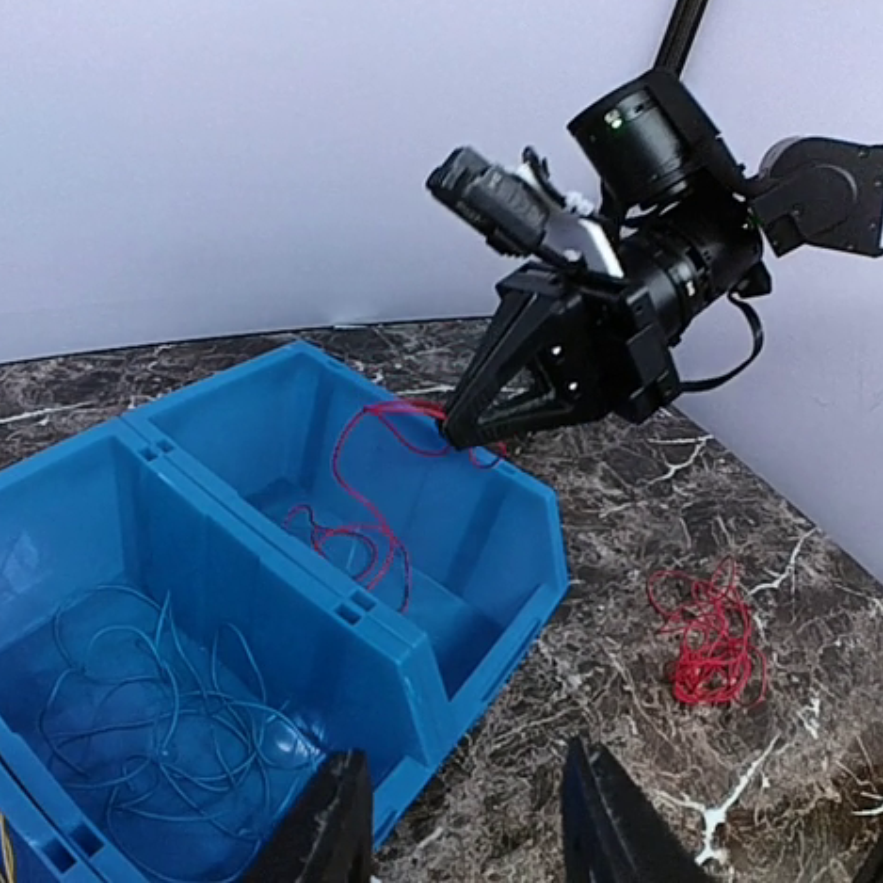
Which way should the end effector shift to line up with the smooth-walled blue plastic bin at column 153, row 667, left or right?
Left
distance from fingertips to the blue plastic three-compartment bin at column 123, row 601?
Approx. 32.7 cm
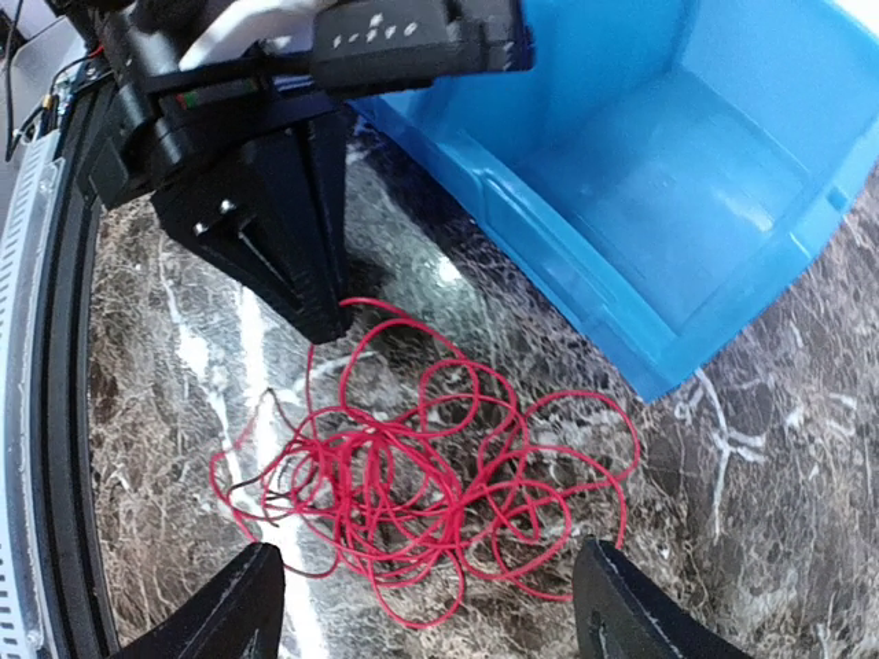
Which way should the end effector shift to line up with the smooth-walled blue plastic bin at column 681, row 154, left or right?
Right
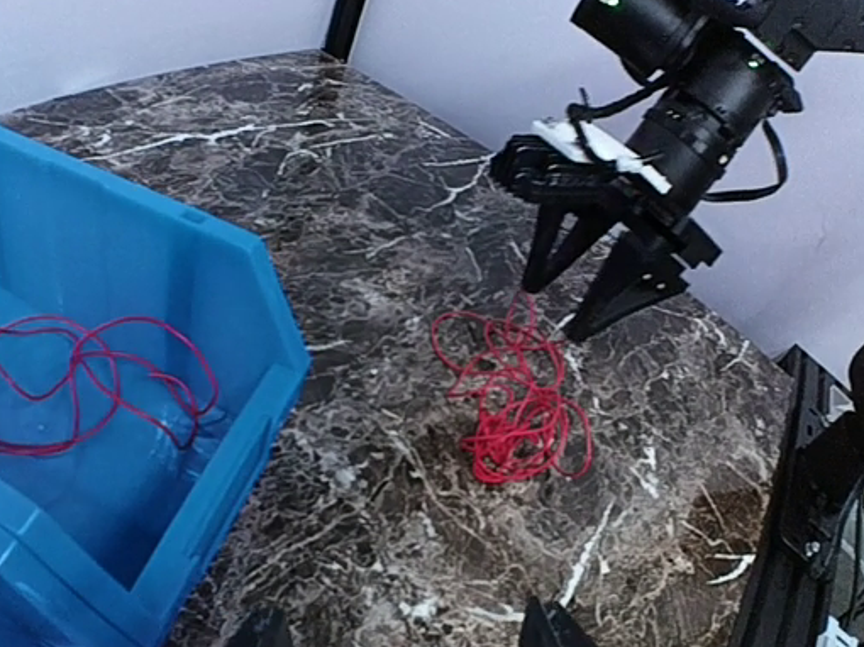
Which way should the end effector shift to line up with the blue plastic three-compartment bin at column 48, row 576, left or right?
Left
